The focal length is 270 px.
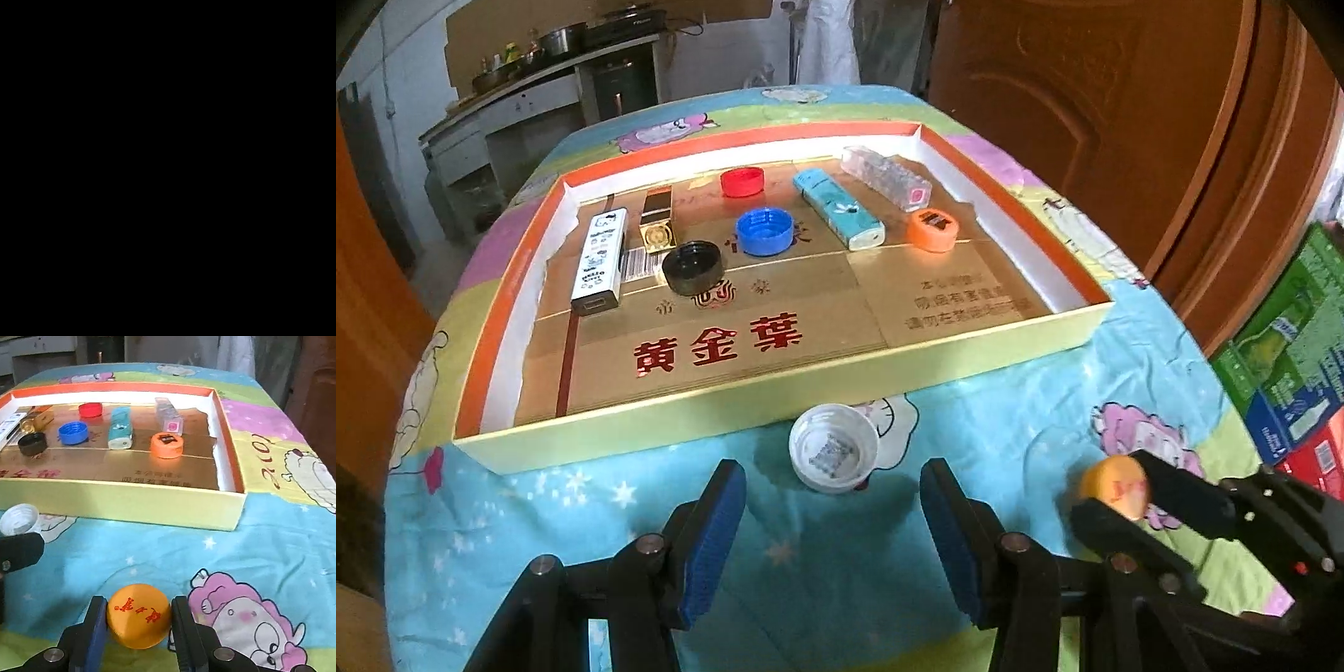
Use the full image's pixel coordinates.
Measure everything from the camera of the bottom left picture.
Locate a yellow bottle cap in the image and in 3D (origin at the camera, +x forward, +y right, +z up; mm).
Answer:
(138, 621), at (103, -11, -49)

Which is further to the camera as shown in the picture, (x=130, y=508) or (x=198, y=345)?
(x=198, y=345)

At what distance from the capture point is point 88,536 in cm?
16.8

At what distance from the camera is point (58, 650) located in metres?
0.067

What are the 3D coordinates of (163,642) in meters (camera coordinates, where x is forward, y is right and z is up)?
(0.119, -0.001, -0.068)

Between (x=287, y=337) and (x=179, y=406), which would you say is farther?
(x=287, y=337)

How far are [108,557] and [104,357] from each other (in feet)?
5.835

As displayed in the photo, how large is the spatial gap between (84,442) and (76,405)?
12.5 centimetres

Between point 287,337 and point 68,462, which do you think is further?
point 287,337

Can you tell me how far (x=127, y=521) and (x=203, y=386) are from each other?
0.379 metres

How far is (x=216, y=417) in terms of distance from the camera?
289mm

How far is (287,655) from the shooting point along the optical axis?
11.6 centimetres

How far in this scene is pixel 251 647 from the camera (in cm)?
12.0

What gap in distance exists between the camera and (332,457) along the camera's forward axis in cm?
66.4

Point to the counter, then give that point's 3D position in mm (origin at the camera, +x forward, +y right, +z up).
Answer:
(297, 541), at (179, 97, -25)

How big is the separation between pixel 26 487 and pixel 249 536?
15.8 centimetres

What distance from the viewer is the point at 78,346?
1.440 meters

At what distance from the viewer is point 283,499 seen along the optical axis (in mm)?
215

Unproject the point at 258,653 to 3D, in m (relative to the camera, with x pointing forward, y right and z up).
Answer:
(0.117, 0.049, -0.076)
